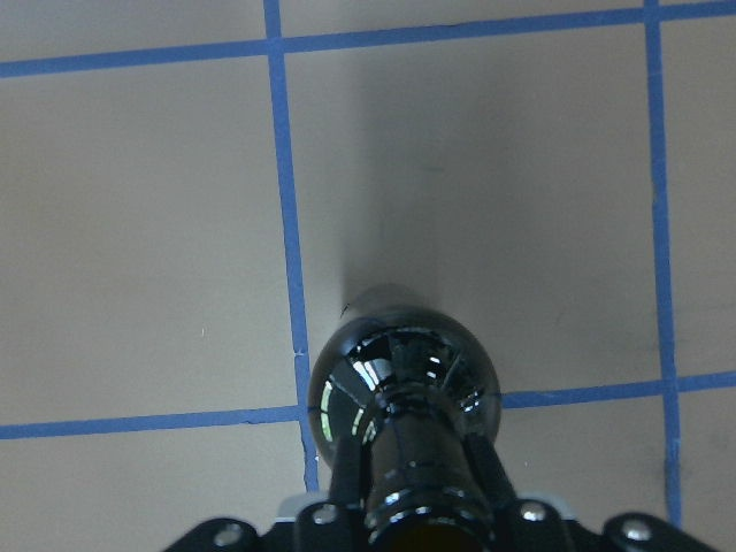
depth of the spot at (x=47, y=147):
344 mm
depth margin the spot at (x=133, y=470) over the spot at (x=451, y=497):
251 mm
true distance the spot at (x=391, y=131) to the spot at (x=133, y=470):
285 mm
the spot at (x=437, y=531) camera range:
103 mm
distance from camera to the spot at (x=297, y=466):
359 mm
